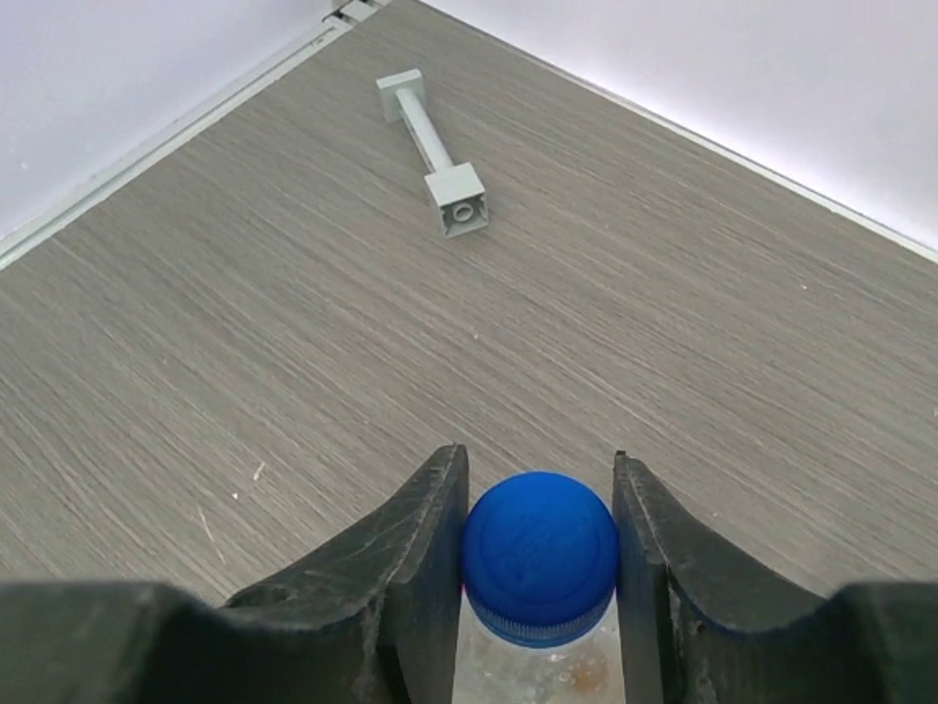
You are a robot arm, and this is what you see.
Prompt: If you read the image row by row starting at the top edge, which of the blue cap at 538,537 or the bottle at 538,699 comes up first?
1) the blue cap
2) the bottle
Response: 1)

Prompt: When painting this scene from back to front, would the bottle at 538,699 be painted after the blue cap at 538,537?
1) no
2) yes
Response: 1)

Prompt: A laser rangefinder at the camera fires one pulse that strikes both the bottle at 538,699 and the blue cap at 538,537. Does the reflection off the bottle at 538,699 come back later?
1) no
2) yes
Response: 2)

